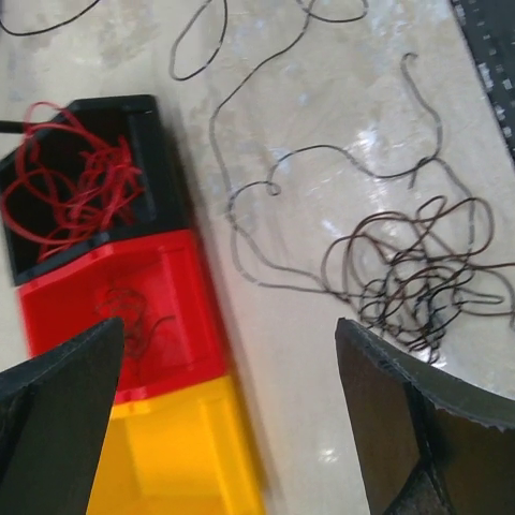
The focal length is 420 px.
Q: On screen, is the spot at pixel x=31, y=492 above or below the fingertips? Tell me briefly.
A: In the photo, the spot at pixel x=31, y=492 is below the fingertips.
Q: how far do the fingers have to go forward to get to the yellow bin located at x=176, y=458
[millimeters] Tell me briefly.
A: Roughly 43mm.
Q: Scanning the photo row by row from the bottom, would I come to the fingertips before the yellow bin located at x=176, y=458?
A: No.
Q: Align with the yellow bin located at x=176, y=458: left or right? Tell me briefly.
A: Left, no doubt.
